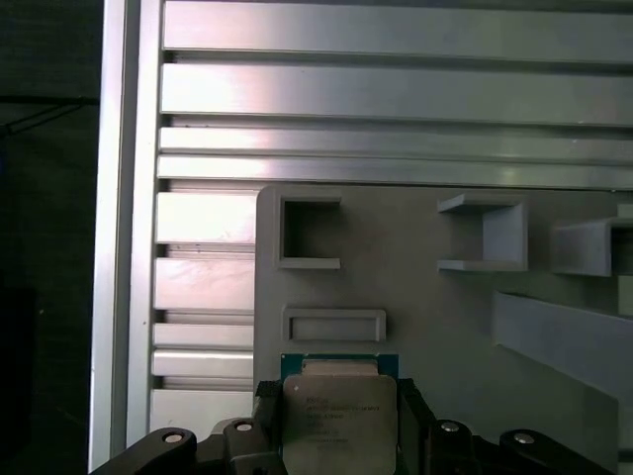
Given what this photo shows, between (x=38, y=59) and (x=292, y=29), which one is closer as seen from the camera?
(x=292, y=29)

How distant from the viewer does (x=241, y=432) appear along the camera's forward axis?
0.345ft

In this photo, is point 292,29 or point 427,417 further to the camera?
point 292,29

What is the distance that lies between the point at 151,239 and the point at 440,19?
22.4 cm

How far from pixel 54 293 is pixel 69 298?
44mm

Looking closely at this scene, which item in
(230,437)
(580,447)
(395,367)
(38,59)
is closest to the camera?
(230,437)

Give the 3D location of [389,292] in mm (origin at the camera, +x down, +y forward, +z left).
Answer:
(30, 230, -44)

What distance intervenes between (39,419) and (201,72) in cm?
122.0

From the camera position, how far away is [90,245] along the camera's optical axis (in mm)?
1090

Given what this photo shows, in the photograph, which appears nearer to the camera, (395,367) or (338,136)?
(395,367)

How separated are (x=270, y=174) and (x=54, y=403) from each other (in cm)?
117.5

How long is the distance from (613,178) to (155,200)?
0.282m

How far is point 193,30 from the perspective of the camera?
240 mm

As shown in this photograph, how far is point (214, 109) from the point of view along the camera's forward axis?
0.239 metres

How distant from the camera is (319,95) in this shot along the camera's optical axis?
0.787ft

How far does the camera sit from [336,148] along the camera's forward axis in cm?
24.0

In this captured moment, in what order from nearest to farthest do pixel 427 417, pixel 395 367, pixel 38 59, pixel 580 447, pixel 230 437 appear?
pixel 230 437 → pixel 427 417 → pixel 395 367 → pixel 580 447 → pixel 38 59

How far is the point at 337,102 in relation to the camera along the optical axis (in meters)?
0.240

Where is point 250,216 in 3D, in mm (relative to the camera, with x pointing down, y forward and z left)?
(-15, 238, 39)

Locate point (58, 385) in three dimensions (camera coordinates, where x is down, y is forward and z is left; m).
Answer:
(0.395, 1.065, 0.701)

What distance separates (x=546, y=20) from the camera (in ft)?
0.794

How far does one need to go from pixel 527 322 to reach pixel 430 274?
56 mm

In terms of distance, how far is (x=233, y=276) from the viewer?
0.237 meters
